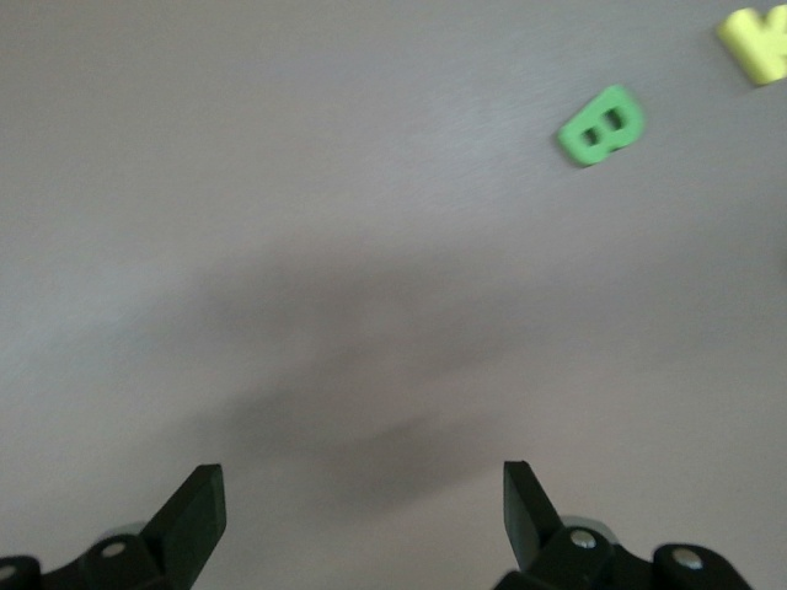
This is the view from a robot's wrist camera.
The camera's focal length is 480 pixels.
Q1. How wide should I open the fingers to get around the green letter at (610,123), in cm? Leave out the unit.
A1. 2.3

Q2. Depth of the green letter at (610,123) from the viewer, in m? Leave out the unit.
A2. 0.204

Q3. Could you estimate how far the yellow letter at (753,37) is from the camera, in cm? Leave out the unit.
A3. 19.6

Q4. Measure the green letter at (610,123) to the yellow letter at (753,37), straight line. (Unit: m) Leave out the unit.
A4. 0.065

